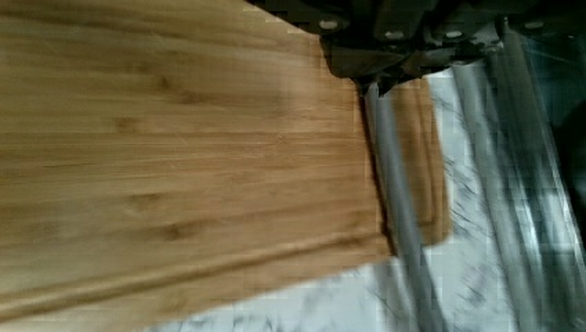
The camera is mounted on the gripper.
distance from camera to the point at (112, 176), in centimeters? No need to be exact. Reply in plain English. Along the camera's viewing axis, the point at (112, 176) is 19 cm out.
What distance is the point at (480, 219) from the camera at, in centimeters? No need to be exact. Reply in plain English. The point at (480, 219) appears at a camera distance of 38 cm.
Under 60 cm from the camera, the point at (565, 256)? yes
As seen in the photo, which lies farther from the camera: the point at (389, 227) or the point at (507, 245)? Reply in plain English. Depth comparison of the point at (389, 227) and the point at (507, 245): the farther is the point at (507, 245).
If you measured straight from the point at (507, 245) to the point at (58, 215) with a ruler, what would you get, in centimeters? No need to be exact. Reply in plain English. Straight-line distance, the point at (507, 245) to the point at (58, 215): 36 cm.
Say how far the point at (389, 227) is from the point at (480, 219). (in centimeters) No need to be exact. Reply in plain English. A string stretched from the point at (389, 227) to the point at (480, 219) would measure 14 cm.
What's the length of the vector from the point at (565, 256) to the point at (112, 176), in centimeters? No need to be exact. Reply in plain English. The distance of the point at (565, 256) from the point at (112, 176) is about 37 cm.
